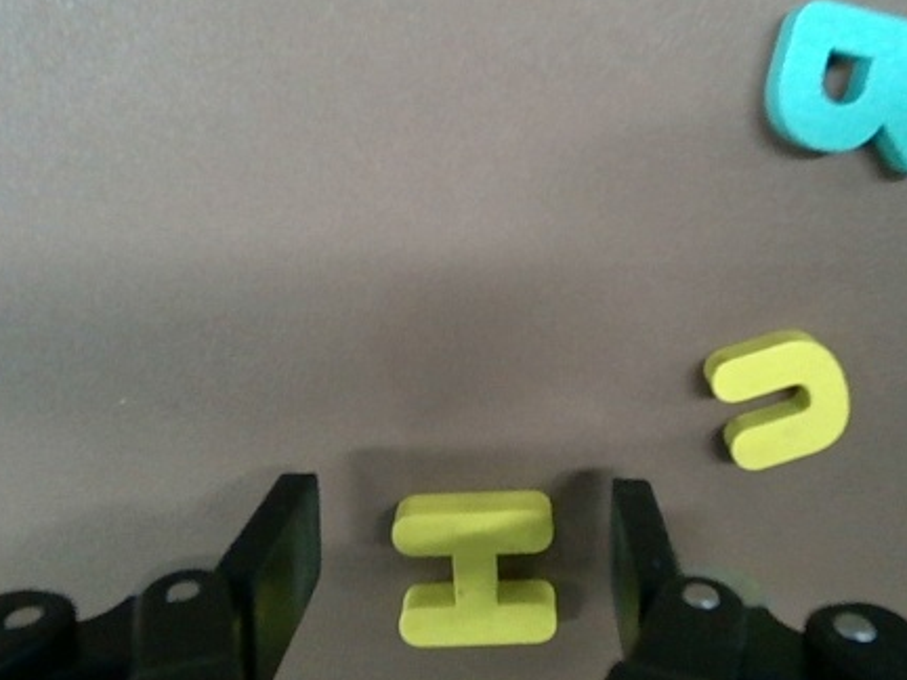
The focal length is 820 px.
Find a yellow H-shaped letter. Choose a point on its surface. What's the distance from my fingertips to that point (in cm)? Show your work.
Where the fingertips would meet: at (463, 540), depth: about 16.4 cm
Yellow H-shaped letter: at (477, 565), depth: about 15.9 cm
Forward = object depth - fingertip depth = 15.9 - 16.4 = -0.5 cm
Right of the fingertips: about 0.3 cm
Down from the fingertips: about 0.3 cm
Distance = sqrt(forward^2 + right^2 + down^2) = sqrt((-0.5)^2 + 0.3^2 + 0.3^2) = 0.7 cm
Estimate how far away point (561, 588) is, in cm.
16.9
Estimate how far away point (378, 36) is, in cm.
14.8
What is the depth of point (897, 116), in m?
0.14
